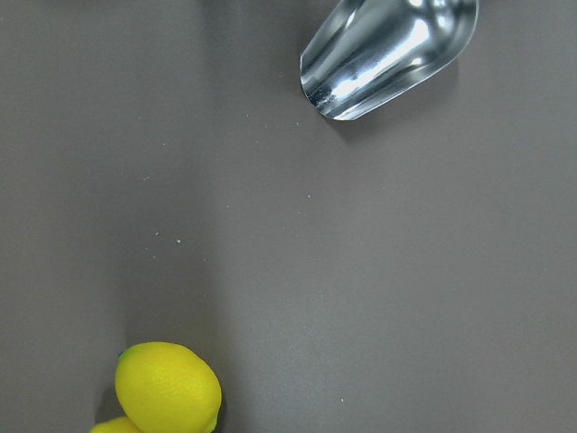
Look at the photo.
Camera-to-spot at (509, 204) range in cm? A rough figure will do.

Roughly 36 cm

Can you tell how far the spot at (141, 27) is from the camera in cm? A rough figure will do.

Roughly 36 cm

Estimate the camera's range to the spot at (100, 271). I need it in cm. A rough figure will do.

Roughly 36 cm

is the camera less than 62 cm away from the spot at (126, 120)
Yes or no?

Yes

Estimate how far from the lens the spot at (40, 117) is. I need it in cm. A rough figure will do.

Roughly 36 cm

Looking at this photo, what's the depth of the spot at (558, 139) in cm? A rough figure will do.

Roughly 36 cm

